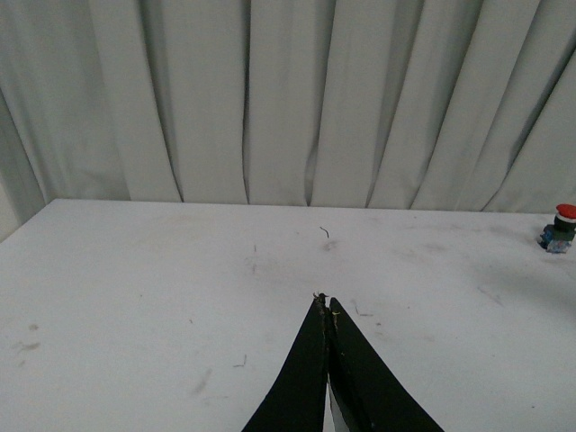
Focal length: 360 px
Which is nearest the camera out of the spot at pixel (512, 416) and the spot at pixel (112, 90)? the spot at pixel (512, 416)
What's the depth to the red-capped button at pixel (558, 228)? No need to be exact. Spell it out. fifty-seven centimetres
From where the camera stands, is the spot at pixel (561, 79) or the spot at pixel (380, 386) closer? the spot at pixel (380, 386)
Depth reading at the spot at pixel (381, 289)? No need to be exact. Spell it out. fifty centimetres
Length of the straight line joining the spot at pixel (112, 90) and the spot at pixel (381, 289)? No need to be exact. Spell it out. forty-nine centimetres
distance camera the spot at pixel (58, 363)
No need to be exact. Spell it out. thirty-eight centimetres
How much is the distance from the spot at pixel (512, 416) to the red-capped button at pixel (558, 228)? No need to be exact. Spell it out. thirty-six centimetres
Using depth, how far is the spot at pixel (561, 79) from the spot at pixel (380, 386)? No need to be exact. Spell it out. sixty-six centimetres
